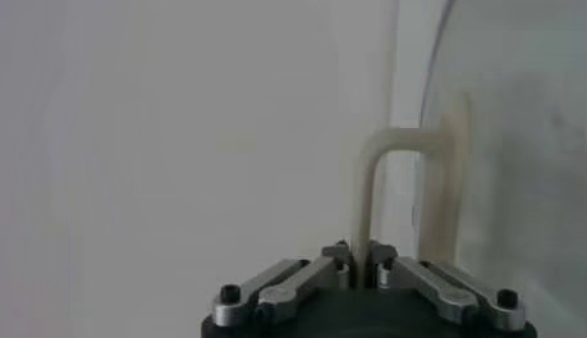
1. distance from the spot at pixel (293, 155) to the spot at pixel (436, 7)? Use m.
0.203 m
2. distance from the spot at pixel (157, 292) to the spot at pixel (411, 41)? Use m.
0.362 m
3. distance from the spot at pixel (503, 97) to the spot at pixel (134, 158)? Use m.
0.345 m
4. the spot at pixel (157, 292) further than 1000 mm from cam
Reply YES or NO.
NO
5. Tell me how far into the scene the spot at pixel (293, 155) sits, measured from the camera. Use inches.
16.9 in
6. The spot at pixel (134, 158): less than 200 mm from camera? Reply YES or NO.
NO
